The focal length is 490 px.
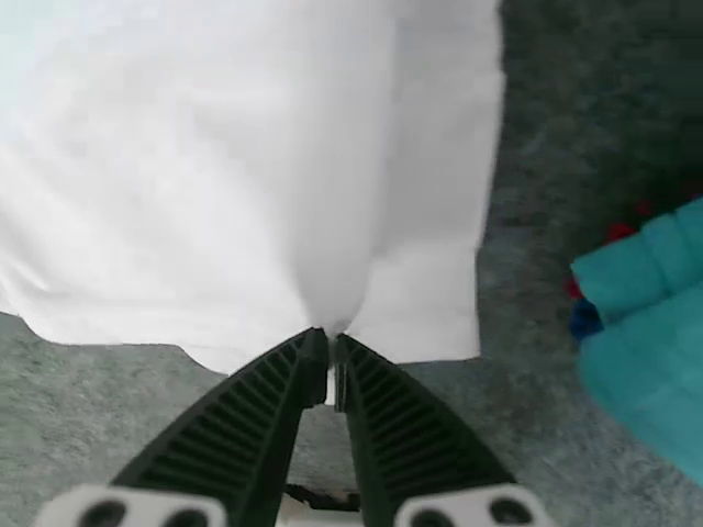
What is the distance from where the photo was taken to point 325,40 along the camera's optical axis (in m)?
0.120

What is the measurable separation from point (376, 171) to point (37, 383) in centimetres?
17.1

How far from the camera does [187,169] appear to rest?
13.6 centimetres

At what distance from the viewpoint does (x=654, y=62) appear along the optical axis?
123mm

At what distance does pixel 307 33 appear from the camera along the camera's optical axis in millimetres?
120

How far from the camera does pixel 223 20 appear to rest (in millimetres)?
119

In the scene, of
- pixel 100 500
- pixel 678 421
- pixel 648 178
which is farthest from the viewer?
pixel 648 178

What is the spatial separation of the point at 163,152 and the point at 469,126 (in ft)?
0.270

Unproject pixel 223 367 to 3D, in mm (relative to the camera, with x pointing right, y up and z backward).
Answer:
(-49, -37, -177)

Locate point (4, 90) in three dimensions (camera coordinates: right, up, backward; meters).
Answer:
(-0.093, 0.045, -0.129)

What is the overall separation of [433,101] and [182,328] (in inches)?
4.17

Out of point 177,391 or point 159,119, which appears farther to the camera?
point 177,391

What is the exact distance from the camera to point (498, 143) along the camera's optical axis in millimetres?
137

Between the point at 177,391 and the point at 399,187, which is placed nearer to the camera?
the point at 399,187

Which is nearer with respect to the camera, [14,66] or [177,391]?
[14,66]

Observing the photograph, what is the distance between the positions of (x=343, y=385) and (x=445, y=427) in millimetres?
32

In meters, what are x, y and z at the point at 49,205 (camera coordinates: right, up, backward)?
(-0.090, 0.017, -0.144)

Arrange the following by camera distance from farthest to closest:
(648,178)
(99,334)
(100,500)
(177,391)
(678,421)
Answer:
(177,391) → (99,334) → (648,178) → (678,421) → (100,500)

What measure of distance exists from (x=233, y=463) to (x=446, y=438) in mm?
39

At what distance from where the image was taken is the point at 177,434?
90mm

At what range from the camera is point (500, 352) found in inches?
7.13

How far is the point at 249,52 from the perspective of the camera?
0.391 feet

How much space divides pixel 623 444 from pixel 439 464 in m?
0.158
